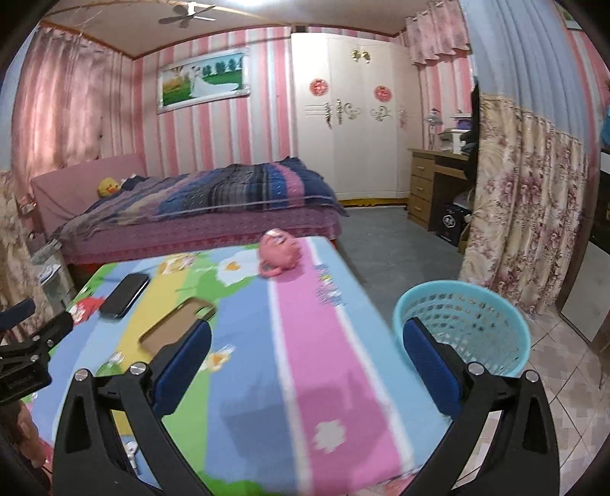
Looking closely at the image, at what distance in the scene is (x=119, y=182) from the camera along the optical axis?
6.715 feet

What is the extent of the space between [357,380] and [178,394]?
0.241 m

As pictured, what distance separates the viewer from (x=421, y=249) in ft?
5.447

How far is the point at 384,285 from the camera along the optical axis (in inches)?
50.54

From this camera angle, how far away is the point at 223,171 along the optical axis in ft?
7.062

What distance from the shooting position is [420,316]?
406mm

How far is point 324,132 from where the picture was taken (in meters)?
2.335

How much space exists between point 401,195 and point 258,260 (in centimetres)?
266.1

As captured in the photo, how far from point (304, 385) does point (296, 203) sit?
3.384 feet

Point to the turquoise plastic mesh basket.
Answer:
(463,324)

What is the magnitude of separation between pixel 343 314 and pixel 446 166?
184.8 cm

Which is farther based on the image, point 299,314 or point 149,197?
point 149,197

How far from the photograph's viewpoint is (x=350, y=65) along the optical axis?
202.5cm

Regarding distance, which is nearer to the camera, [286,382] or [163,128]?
[286,382]

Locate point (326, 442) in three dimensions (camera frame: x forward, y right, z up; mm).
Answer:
(184, 21, -201)

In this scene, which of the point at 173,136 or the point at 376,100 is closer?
the point at 376,100

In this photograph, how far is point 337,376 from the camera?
0.860 feet

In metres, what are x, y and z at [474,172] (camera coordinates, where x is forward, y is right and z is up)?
(1.138, 1.063, 0.489)
